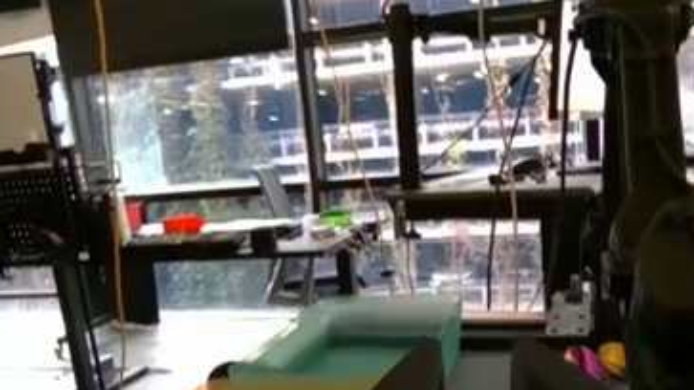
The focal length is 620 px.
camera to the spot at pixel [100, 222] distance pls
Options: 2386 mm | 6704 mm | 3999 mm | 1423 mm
2386 mm
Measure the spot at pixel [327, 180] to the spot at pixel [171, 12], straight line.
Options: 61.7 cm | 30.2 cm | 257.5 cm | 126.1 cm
126.1 cm
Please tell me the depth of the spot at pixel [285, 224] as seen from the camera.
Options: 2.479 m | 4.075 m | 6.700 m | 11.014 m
2.479 m
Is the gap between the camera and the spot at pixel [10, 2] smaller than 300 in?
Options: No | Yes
Yes
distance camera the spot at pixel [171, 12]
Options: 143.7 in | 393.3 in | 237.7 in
143.7 in
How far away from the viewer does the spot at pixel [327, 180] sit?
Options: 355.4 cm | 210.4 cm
355.4 cm
